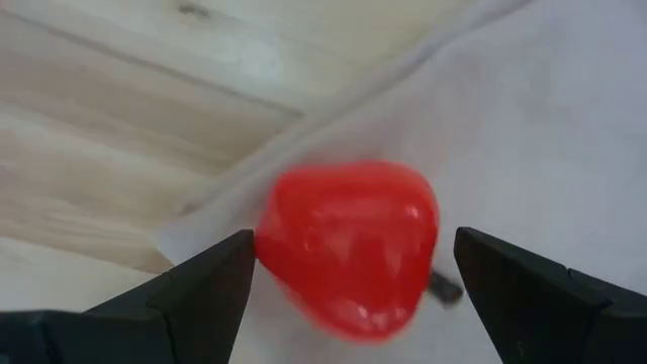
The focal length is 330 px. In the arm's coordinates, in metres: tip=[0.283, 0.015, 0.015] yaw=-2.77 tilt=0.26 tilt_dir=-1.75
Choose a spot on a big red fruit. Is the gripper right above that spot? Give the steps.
Big red fruit: pixel (348, 246)
Going straight down, the gripper lands at: (356, 238)
Gap right in the picture ≈ -0.006 m
Gap up in the picture ≈ 0.002 m
Picture right, in the arm's axes = (cos(yaw), sin(yaw)) = (cos(-2.77), sin(-2.77)) = (-0.932, -0.363)
Picture up, in the arm's axes = (-sin(yaw), cos(yaw)) = (0.363, -0.932)
Move = gap right × picture right + gap up × picture up = -0.006 × (-0.932, -0.363) + 0.002 × (0.363, -0.932) = (0.006, 0.000) m
New position = tip + move = (0.283, 0.015) + (0.006, 0.000) = (0.289, 0.015) m
Distance to move = √(0.006² + 0.000²) = 0.006 m
Lined up (within 0.02 m)? 0.006 < 0.02, so yes
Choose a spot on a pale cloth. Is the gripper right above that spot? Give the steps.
Pale cloth: pixel (547, 120)
Going straight down, the gripper lands at: (356, 238)
Gap right in the picture ≈ 0.090 m
Gap up in the picture ≈ 0.041 m
Picture right, in the arm's axes = (cos(yaw), sin(yaw)) = (cos(-2.77), sin(-2.77)) = (-0.932, -0.363)
Picture up, in the arm's axes = (-sin(yaw), cos(yaw)) = (0.363, -0.932)
Move = gap right × picture right + gap up × picture up = 0.090 × (-0.932, -0.363) + 0.041 × (0.363, -0.932) = (-0.069, -0.071) m
New position = tip + move = (0.283, 0.015) + (-0.069, -0.071) = (0.214, -0.056) m
Distance to move = √((-0.069)² + (-0.071)²) = 0.099 m
Lined up (within 0.02 m)? 0.099 ≥ 0.02, so no
